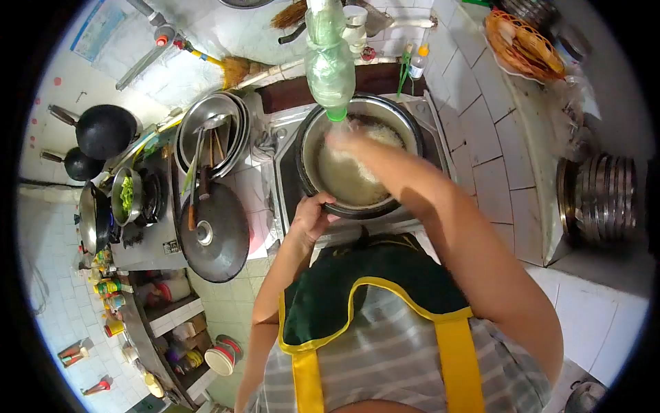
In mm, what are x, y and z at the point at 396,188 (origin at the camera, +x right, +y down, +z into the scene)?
(84, -29, 306)

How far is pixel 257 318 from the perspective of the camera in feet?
1.088

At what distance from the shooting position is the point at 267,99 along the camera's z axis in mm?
692

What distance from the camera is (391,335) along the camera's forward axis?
6.69 inches

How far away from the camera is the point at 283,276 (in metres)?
0.360

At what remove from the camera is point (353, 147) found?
1.241 feet

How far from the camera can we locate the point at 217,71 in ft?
1.686

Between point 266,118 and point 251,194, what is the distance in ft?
0.932

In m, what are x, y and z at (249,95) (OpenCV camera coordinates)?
(-0.373, -0.459, 0.727)

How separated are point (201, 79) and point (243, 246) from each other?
609 mm

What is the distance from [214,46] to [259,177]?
47.9 centimetres

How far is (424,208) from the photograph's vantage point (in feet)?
0.880

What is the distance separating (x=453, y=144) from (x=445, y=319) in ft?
2.007

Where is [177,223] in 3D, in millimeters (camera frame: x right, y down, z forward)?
(-600, 60, 609)

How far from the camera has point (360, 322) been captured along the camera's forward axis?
203 mm

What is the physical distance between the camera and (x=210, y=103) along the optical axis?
0.585 m
